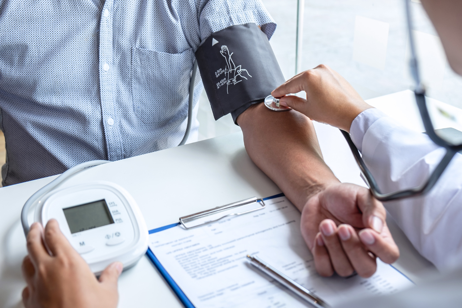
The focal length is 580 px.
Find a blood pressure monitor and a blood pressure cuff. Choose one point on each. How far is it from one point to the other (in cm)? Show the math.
Blood pressure monitor: at (97, 222), depth ≈ 62.9 cm
Blood pressure cuff: at (237, 69), depth ≈ 85.6 cm
Difference across the image ≈ 25.3 cm
Depth difference = 85.6 − 62.9 = 22.7 cm
Distance = √(difference across the image² + depth difference²) = √(25.3² + 22.7²) = 34.0 cm
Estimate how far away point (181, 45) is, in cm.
94.6
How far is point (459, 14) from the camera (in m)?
0.488
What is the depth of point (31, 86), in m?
0.901
